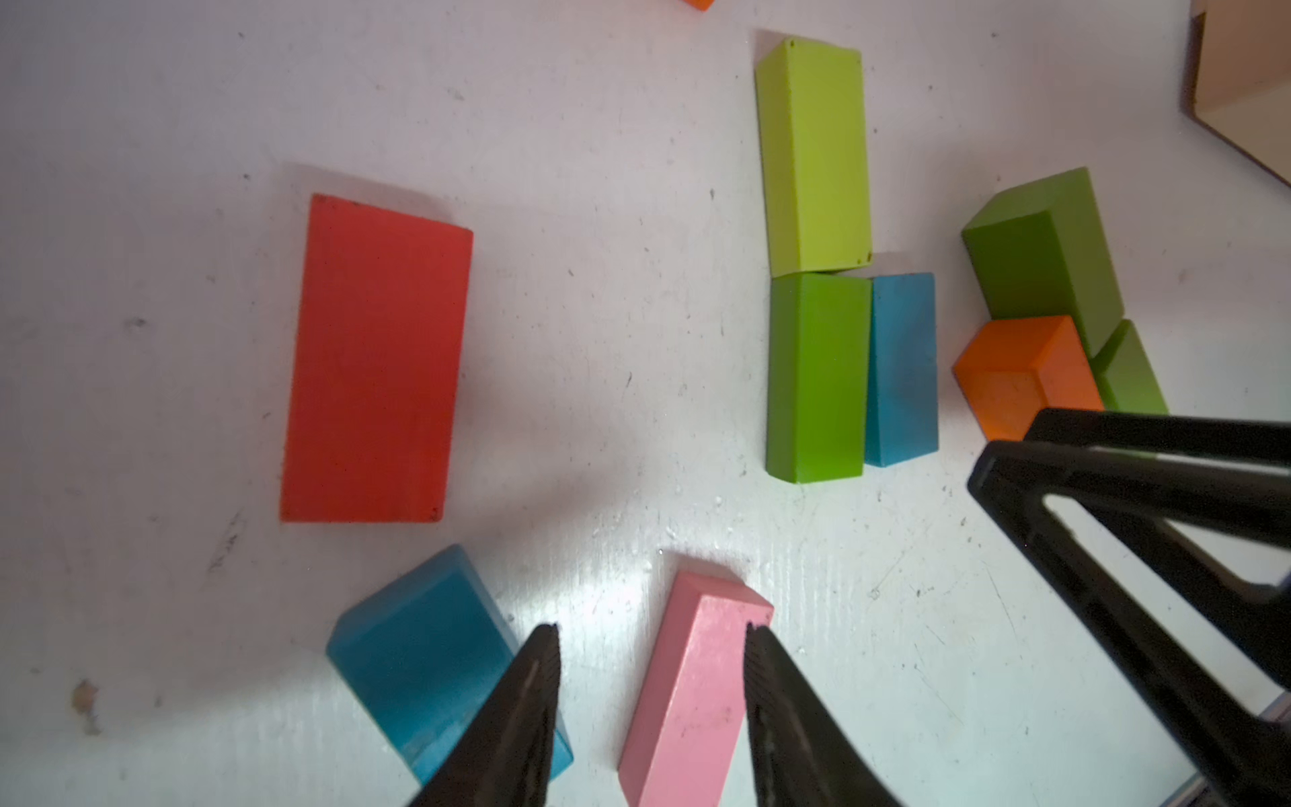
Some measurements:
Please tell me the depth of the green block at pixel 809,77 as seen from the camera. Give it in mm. 129mm
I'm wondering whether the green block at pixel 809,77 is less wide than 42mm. Yes
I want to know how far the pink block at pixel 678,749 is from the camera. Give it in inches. 5.0in
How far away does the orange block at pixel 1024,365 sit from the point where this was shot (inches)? 6.4in
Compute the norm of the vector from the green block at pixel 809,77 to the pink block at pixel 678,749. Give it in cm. 18.3cm
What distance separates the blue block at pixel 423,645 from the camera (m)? 0.100m
